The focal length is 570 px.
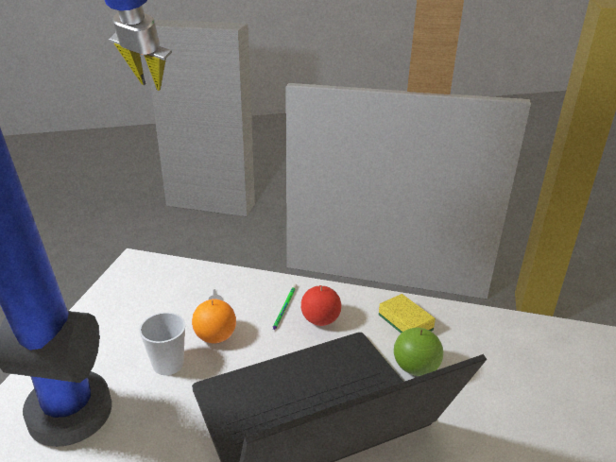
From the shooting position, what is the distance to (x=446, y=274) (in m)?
2.44

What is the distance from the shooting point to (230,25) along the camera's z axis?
8.451 feet

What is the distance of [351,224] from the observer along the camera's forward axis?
7.937 ft

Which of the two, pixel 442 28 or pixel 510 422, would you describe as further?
pixel 442 28

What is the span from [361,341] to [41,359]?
52.3 cm

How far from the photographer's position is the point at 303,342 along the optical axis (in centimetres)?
102.2

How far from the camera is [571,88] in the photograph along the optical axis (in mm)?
1966

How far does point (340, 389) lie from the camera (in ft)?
3.00

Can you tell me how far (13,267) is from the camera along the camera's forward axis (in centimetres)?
65.9

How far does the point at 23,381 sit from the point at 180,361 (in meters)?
0.26

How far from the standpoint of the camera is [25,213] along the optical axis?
64.9 cm

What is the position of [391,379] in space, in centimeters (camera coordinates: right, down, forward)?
(13.3, 23.9, 93.7)

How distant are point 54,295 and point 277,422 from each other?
37.1cm

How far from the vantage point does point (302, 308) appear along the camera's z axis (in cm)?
104.1

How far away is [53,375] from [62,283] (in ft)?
6.16

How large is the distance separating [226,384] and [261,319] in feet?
0.59

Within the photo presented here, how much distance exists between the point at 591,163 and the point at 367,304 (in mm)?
1218

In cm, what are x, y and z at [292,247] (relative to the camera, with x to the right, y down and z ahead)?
(-7.1, 7.2, 255.0)

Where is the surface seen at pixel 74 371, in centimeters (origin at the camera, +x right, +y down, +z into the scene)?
(-32.0, 19.3, 76.4)
